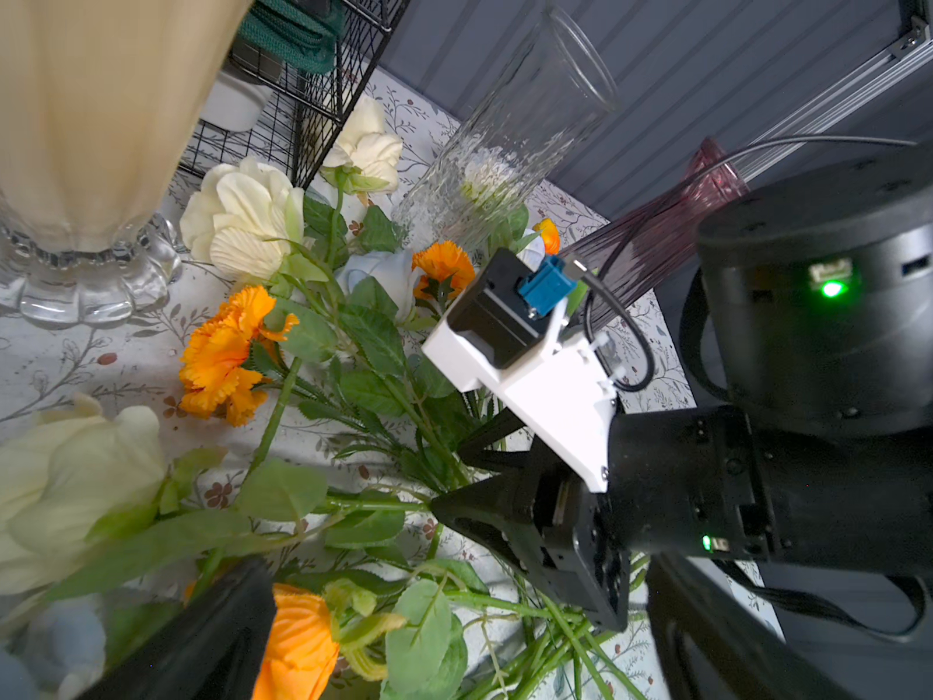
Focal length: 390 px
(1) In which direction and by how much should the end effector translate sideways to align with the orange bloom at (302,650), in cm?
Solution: My estimate is 6 cm left.
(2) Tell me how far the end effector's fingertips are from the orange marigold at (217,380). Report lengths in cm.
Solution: I'd put it at 16 cm.
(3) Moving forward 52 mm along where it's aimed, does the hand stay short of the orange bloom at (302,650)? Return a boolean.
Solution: false
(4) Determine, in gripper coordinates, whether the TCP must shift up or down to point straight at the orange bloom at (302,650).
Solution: You'd move down.
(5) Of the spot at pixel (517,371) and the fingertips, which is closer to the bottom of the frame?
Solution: The fingertips are nearer the bottom of the frame than the spot at pixel (517,371).
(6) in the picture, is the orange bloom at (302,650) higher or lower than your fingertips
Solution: In the picture, the orange bloom at (302,650) appears lower than the fingertips.
